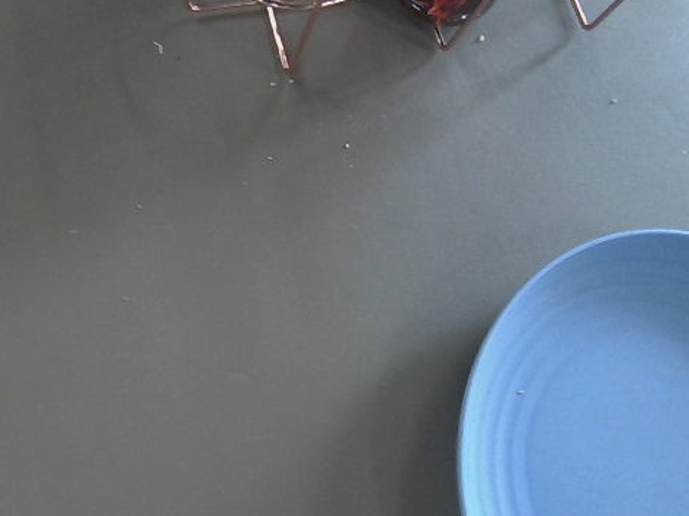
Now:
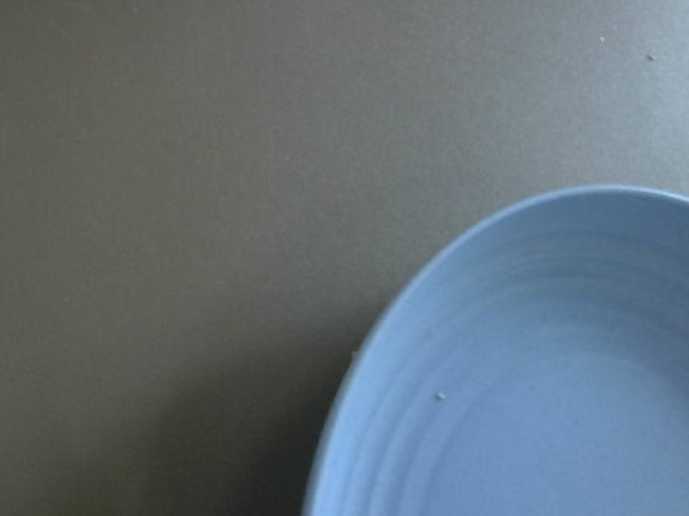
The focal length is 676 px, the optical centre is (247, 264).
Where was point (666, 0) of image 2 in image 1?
out of view
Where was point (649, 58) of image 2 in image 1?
out of view
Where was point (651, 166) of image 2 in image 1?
out of view
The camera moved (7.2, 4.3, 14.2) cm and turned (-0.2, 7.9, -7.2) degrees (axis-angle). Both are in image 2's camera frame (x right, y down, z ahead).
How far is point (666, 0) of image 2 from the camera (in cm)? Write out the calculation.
Same point in image 1: out of view, so can't triangulate
Depth by eye ≈ 28.7 cm
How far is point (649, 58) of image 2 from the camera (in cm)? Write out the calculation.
Same point in image 1: out of view, so can't triangulate
Depth by eye ≈ 27.5 cm
